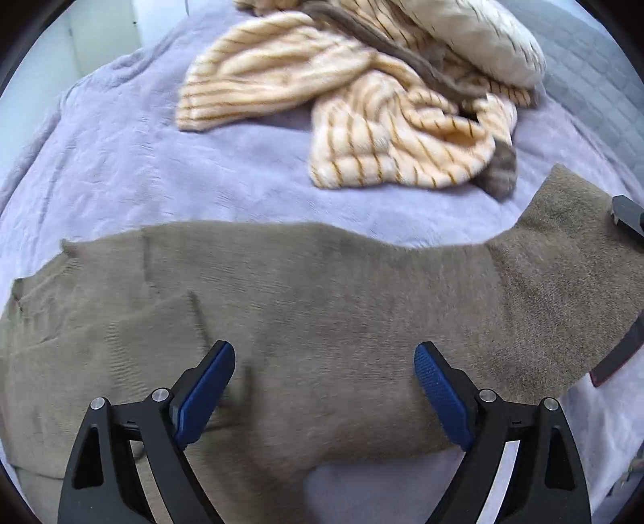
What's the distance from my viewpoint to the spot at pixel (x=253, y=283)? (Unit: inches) 6.0
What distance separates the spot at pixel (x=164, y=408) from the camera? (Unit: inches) 2.4
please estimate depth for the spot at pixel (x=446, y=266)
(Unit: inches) 6.7
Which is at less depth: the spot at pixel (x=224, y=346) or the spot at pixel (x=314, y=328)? spot at pixel (x=224, y=346)
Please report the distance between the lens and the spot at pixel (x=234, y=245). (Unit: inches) 6.4
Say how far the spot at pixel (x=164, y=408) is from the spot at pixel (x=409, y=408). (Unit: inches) 4.9
